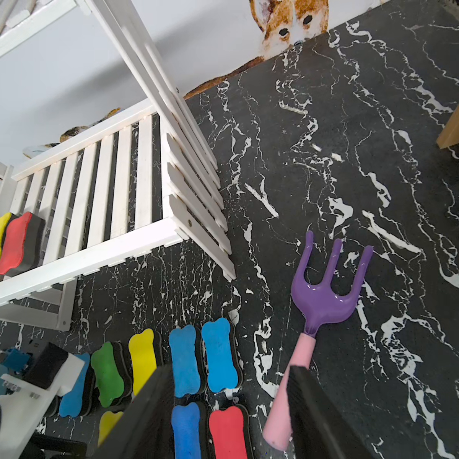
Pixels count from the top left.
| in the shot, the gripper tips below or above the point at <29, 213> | Below. |
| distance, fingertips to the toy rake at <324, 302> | 0.217m. |
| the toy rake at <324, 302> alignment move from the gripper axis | 0.101m right, then 0.104m down. |
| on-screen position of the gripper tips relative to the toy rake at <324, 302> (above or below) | Below. |
